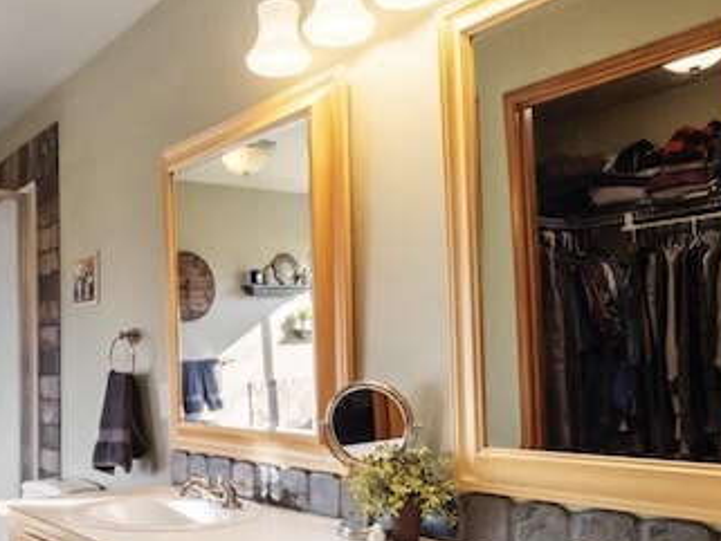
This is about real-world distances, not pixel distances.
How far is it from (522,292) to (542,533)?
43 centimetres

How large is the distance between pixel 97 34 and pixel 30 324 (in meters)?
1.29

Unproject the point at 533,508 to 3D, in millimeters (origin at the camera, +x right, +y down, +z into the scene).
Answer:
(301, 427, 1311)

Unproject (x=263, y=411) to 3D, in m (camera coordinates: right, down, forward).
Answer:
(-0.26, 0.37, 1.85)

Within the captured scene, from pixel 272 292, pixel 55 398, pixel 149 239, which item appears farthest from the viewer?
pixel 55 398

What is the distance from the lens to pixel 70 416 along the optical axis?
269 cm

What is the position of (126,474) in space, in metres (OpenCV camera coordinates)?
(-0.80, 0.70, 2.33)

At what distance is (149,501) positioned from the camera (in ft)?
6.08

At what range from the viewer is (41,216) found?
3.00 metres

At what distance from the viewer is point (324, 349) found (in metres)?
1.70

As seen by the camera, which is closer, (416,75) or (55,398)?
(416,75)

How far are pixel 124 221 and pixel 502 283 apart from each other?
59.9 inches

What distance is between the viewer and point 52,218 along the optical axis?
9.57 feet

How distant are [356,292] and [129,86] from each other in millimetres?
1344

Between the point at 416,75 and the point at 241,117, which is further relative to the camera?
the point at 241,117

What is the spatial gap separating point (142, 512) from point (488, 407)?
1005mm

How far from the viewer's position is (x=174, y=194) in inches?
86.5

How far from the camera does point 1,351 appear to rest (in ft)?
9.67

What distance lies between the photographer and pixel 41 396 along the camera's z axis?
115 inches

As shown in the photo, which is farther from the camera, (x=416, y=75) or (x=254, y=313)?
(x=254, y=313)

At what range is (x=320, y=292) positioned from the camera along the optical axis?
170cm

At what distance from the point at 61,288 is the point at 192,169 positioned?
107cm

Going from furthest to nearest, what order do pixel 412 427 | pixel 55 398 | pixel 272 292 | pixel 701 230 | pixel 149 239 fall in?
pixel 55 398
pixel 149 239
pixel 272 292
pixel 412 427
pixel 701 230
